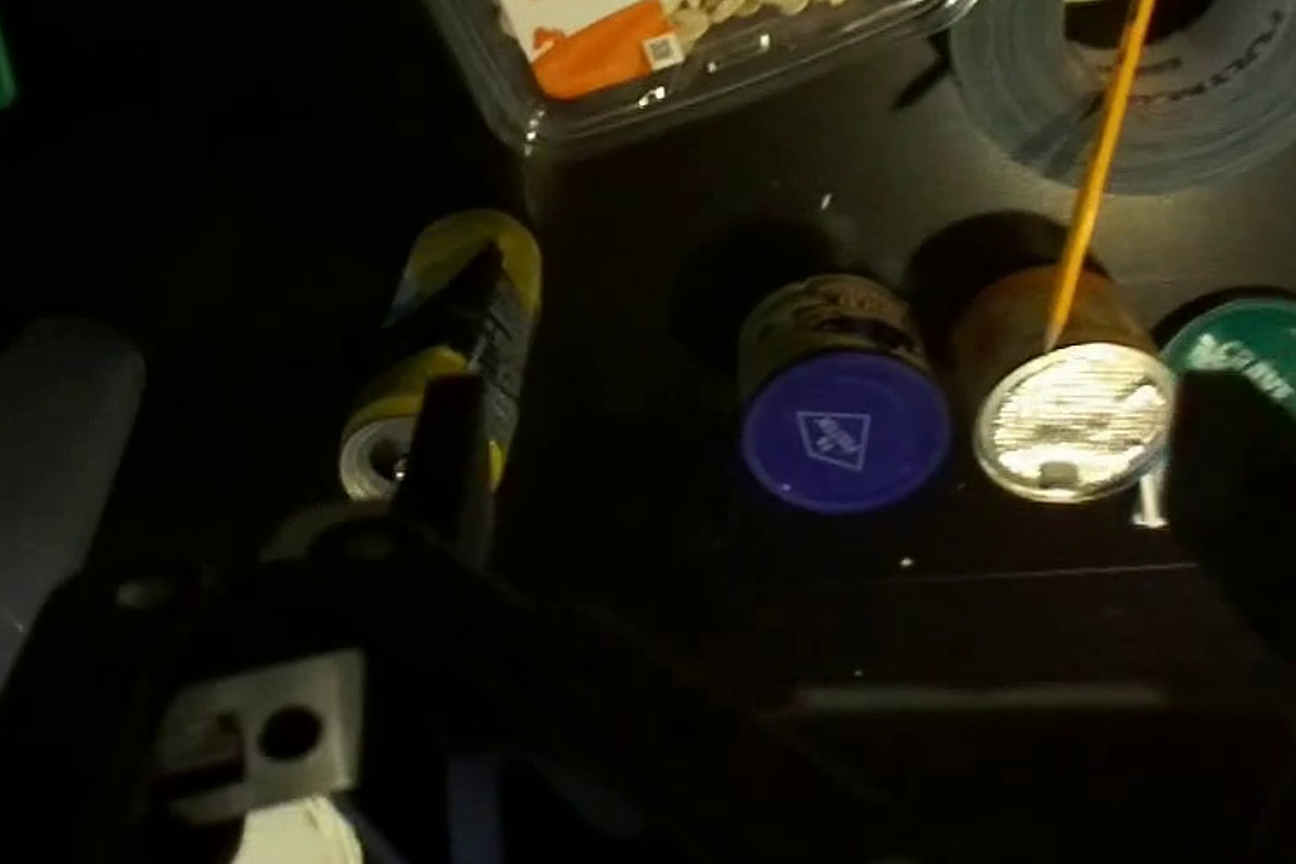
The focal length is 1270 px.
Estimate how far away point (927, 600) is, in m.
0.672
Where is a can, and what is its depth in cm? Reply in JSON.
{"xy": [845, 417], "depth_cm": 53.0}
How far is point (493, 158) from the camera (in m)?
0.533
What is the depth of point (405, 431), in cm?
43.6
